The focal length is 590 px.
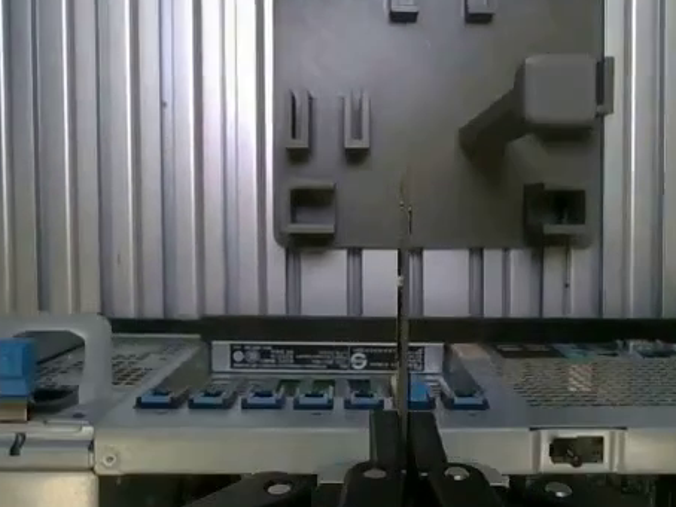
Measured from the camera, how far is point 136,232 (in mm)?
374

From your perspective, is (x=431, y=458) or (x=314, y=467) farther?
(x=314, y=467)

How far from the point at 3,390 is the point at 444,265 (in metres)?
0.253

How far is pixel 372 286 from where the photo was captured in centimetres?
38.0

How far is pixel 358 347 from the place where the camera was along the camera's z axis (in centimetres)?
36.2

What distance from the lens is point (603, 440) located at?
20.9 centimetres

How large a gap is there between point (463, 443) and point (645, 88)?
0.938 ft

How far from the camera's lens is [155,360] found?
0.307 metres

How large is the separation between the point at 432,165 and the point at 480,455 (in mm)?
204

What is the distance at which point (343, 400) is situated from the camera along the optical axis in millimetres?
242

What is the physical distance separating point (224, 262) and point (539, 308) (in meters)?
0.207

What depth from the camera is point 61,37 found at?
37.0cm

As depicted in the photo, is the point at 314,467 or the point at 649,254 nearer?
the point at 314,467

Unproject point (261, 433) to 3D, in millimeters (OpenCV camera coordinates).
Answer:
(-27, 64, 208)

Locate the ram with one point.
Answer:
(404, 272)

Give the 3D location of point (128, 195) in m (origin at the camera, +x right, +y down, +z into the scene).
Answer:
(-0.132, -0.037, 0.373)

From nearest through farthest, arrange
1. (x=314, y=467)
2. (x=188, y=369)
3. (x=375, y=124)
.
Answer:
(x=314, y=467) → (x=188, y=369) → (x=375, y=124)

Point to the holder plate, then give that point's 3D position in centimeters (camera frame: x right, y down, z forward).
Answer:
(434, 183), at (6.1, -4.4, 36.8)

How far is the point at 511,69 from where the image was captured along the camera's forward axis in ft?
1.187
